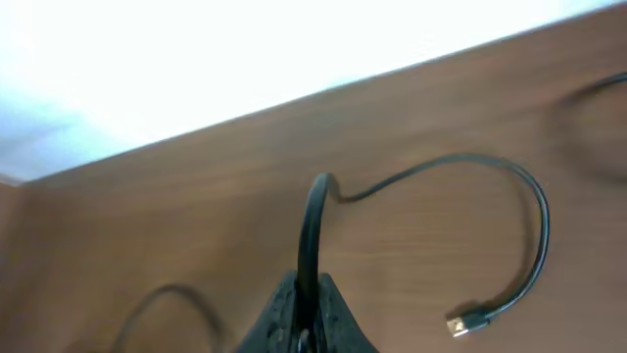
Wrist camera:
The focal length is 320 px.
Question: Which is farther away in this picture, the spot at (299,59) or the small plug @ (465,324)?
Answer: The spot at (299,59)

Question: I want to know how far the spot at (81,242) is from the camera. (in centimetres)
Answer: 65.0 centimetres

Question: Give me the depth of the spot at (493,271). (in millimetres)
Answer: 278 millimetres

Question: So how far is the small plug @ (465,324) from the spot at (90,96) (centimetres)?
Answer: 62.3 centimetres

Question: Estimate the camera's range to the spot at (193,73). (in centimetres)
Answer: 45.8 centimetres

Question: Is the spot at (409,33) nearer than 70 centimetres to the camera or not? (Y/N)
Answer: Y

